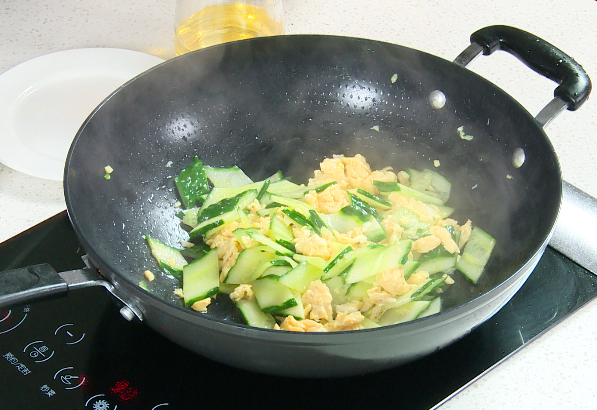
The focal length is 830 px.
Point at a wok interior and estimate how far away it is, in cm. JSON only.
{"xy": [298, 136], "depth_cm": 63.4}
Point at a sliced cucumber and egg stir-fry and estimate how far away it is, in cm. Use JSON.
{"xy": [320, 245], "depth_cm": 55.1}
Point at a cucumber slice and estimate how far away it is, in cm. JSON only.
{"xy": [407, 192], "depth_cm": 59.9}
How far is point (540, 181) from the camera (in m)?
0.523
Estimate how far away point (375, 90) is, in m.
0.622
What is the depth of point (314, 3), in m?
0.772
